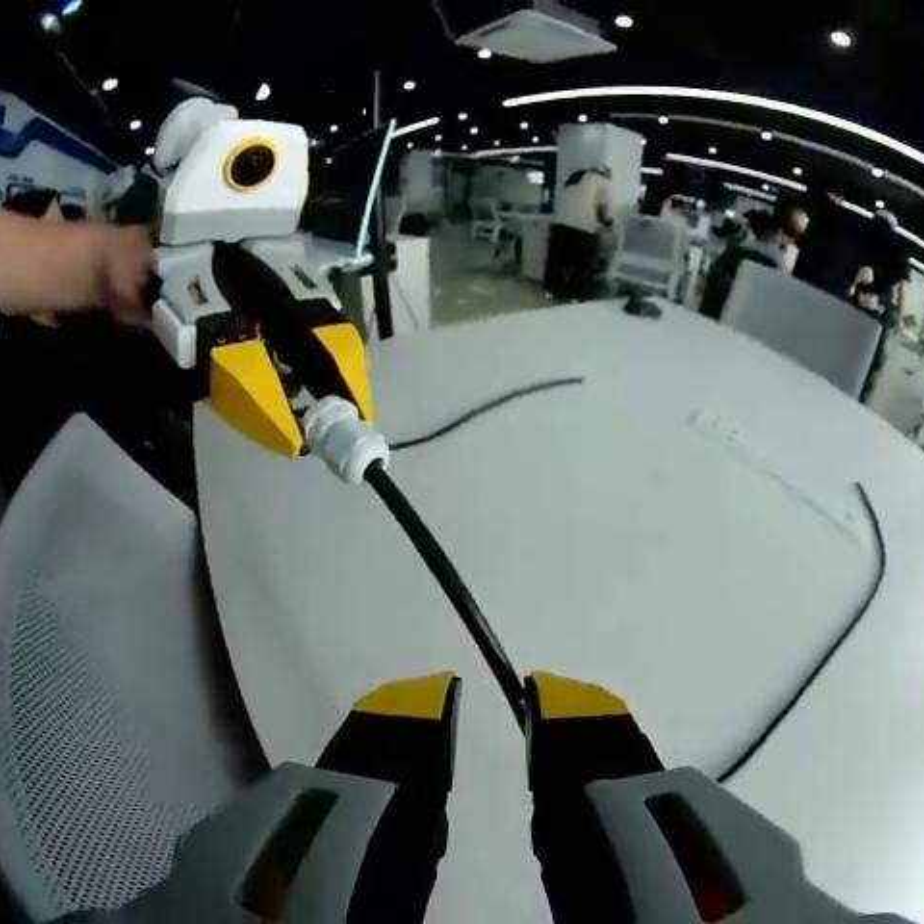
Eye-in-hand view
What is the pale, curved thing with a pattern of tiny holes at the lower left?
It is the mesh back of a chair.

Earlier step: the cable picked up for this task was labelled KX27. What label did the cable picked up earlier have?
KX27

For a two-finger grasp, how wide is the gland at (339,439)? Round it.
I'd estimate 2 centimeters.

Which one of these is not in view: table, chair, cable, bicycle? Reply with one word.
Bicycle

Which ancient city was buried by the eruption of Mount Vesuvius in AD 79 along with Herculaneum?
Pompeii was buried along with Herculaneum when Mount Vesuvius erupted in AD 79.

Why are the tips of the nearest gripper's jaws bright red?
The tips of the nearest gripper's jaws are yellow, not red.

